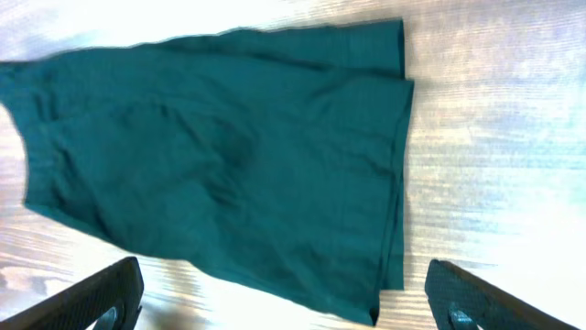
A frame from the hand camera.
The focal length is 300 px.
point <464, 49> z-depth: 25.0 cm
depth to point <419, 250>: 31.0 cm
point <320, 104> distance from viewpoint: 28.9 cm
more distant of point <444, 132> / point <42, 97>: point <42, 97>
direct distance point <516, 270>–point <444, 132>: 15.5 cm
